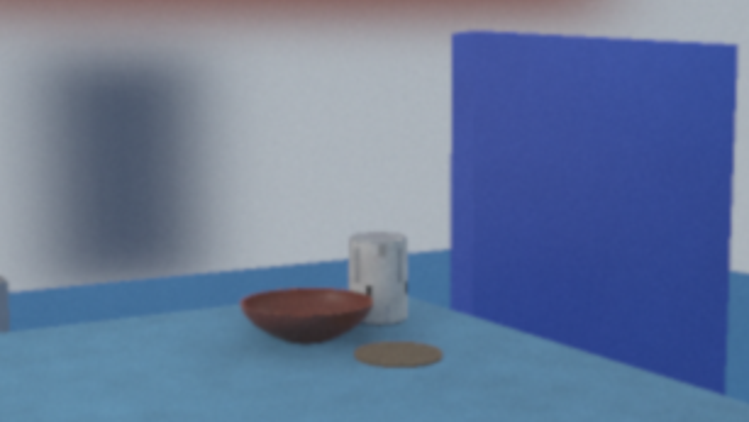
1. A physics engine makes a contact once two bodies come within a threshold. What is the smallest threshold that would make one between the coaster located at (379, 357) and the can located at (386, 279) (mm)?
86mm
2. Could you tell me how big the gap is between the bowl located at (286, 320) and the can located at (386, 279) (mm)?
9mm
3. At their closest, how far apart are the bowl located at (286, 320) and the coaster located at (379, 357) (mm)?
25mm
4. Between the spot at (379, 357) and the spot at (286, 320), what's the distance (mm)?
110mm
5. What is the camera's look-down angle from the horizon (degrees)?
6 degrees
